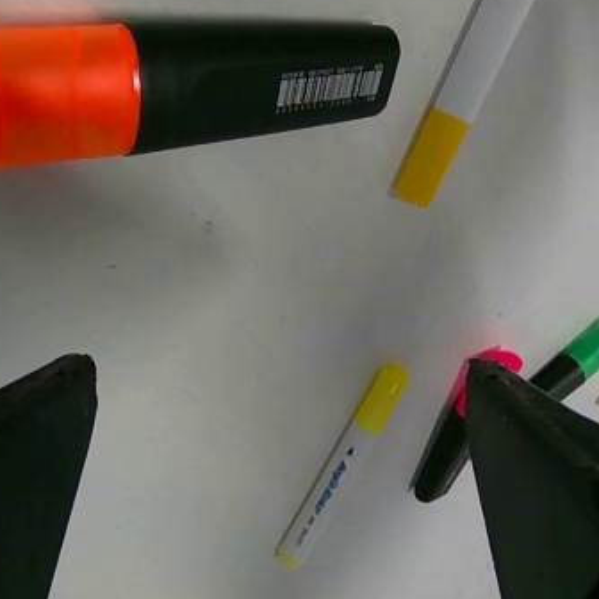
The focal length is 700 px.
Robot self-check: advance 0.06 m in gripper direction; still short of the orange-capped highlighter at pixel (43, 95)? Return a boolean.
False
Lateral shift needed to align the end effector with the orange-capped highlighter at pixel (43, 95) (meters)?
Just about 0.042 m left.
